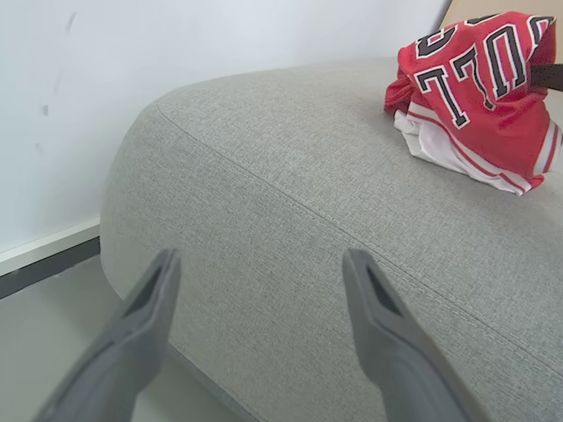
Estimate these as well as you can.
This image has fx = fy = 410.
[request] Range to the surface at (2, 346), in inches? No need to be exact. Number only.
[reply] 18
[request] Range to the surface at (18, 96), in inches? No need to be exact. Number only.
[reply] 16
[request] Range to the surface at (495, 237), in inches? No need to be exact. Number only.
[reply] 13
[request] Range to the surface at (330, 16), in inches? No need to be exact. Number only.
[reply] 33
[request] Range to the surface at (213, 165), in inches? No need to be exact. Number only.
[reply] 14
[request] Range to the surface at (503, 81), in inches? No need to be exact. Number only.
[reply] 14
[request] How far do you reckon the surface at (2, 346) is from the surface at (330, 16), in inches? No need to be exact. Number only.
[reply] 31
